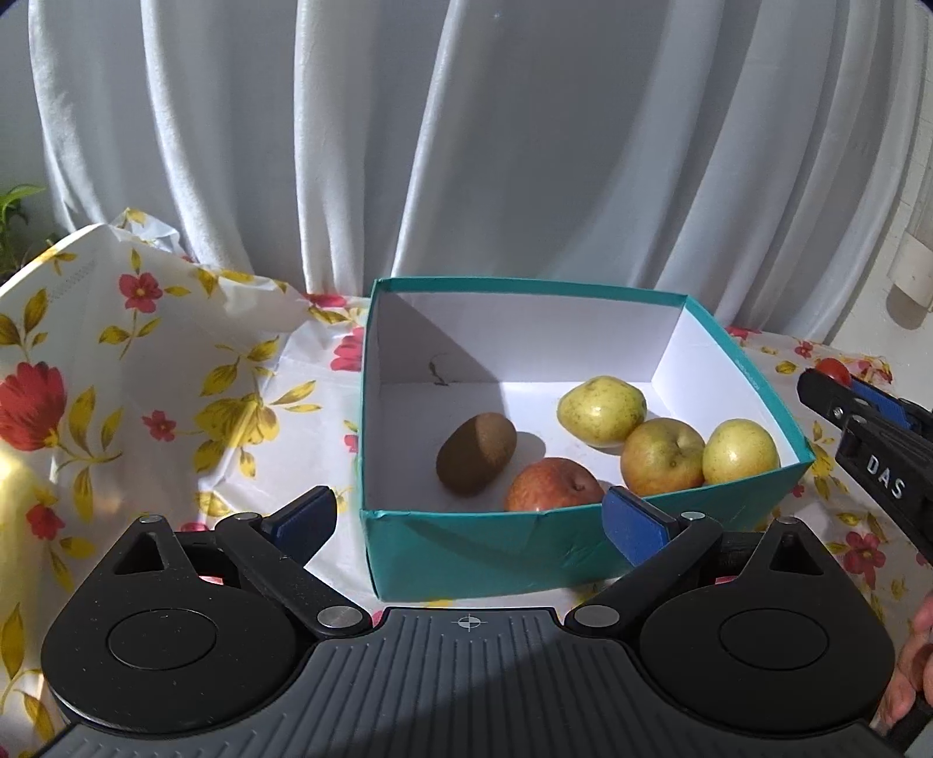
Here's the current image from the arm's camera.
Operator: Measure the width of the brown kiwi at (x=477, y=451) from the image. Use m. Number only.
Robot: 0.044
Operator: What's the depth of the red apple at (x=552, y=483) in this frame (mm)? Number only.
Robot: 256
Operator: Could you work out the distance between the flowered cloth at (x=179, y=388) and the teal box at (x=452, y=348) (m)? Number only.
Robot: 0.244
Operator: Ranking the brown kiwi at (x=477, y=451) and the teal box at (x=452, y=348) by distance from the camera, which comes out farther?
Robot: teal box
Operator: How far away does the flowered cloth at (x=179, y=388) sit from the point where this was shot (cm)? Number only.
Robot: 31.9
